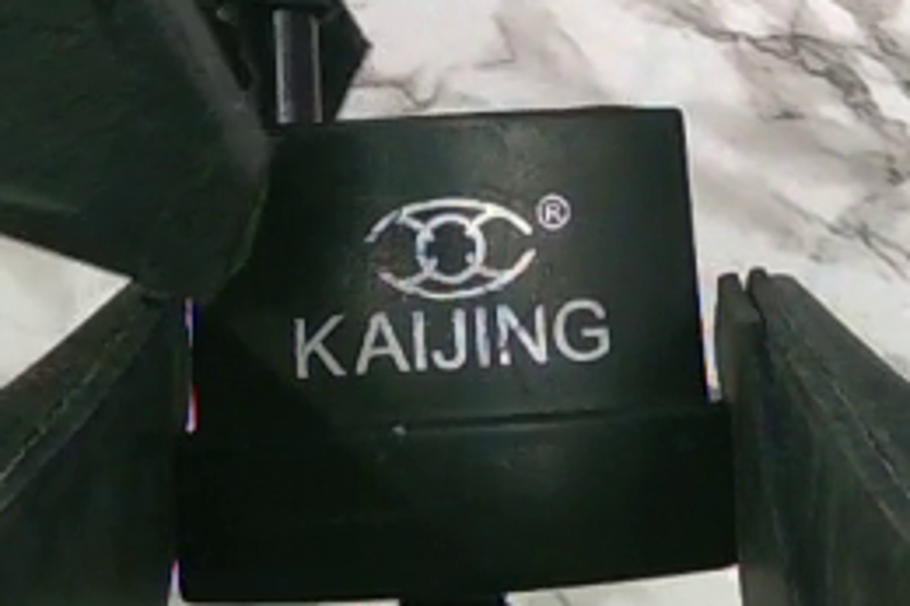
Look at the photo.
1 inch of clearance, enough for the black padlock at [446, 366]? No
please estimate depth for the black padlock at [446, 366]
In inches, please. 5.2
